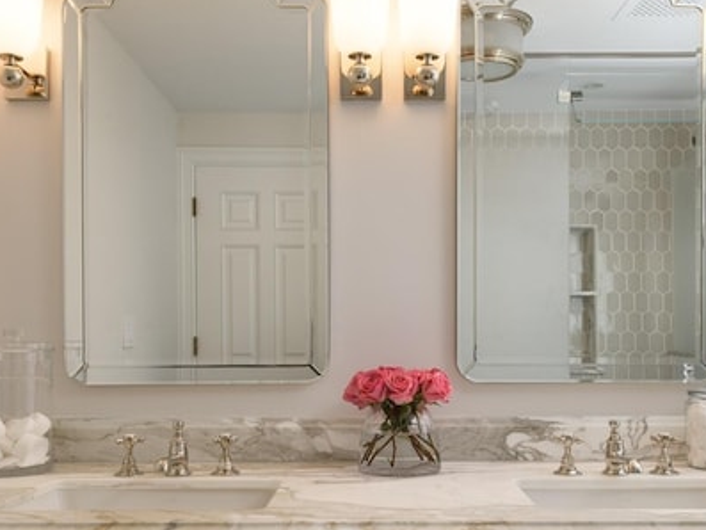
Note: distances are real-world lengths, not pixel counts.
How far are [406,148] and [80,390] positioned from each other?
0.94m

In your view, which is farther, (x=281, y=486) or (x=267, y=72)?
(x=267, y=72)

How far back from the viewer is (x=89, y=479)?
65.8 inches

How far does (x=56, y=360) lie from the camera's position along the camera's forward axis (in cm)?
186

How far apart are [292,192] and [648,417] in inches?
38.4

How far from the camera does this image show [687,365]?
69.5 inches

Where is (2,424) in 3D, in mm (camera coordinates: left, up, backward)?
(742, -340, -1726)

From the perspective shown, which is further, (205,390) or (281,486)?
(205,390)

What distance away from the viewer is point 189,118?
186cm

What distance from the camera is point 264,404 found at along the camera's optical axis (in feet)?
6.01

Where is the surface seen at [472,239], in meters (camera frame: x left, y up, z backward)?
(-0.28, 0.06, -1.81)

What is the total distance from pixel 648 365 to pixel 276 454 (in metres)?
0.88

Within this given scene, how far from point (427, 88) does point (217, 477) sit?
0.98 meters

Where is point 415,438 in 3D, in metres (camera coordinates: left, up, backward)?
(-0.13, -0.36, -1.63)

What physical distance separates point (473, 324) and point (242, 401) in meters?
0.56

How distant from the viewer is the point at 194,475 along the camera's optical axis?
5.54 ft

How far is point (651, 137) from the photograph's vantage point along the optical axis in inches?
70.9

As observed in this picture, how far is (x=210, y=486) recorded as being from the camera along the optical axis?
5.33 ft

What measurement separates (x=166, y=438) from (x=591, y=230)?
109 cm

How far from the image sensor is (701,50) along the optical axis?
181cm
